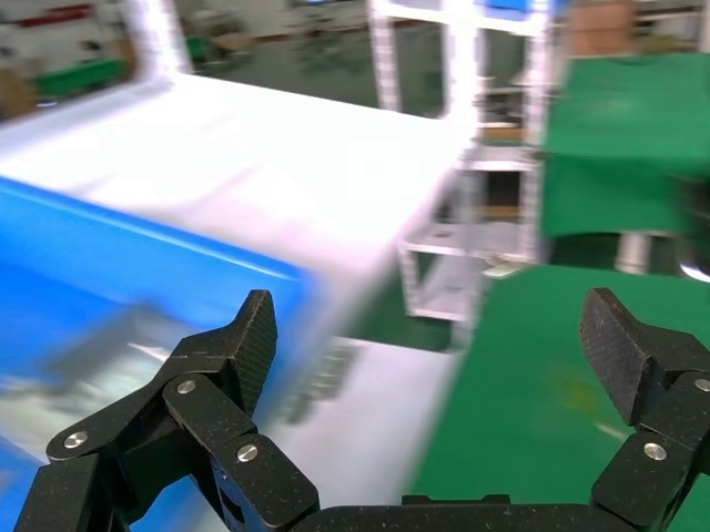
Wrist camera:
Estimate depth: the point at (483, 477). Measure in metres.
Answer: 0.48
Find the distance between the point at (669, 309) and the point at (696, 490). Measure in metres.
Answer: 0.27
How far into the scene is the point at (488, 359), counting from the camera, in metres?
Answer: 0.61
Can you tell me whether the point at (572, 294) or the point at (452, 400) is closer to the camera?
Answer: point at (452, 400)
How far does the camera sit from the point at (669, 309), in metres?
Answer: 0.63
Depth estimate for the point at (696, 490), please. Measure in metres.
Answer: 0.43
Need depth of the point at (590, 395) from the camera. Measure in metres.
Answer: 0.54
